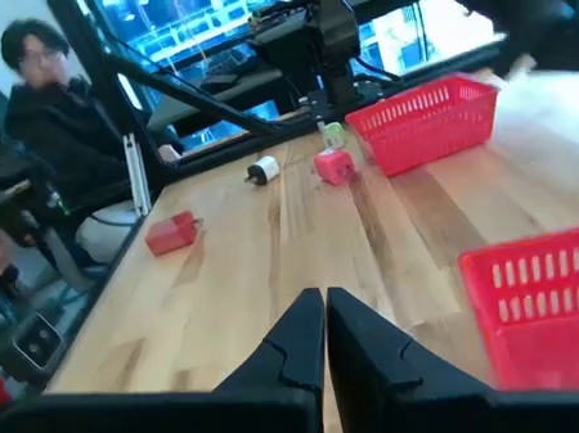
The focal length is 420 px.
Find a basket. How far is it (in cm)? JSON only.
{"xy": [432, 121], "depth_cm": 44.4}
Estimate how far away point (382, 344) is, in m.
0.072
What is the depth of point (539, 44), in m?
0.324
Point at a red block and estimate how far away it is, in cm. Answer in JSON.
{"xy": [332, 161], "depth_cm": 50.1}
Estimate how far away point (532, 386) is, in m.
0.221
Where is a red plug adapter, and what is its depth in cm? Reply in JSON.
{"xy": [173, 233], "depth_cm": 51.4}
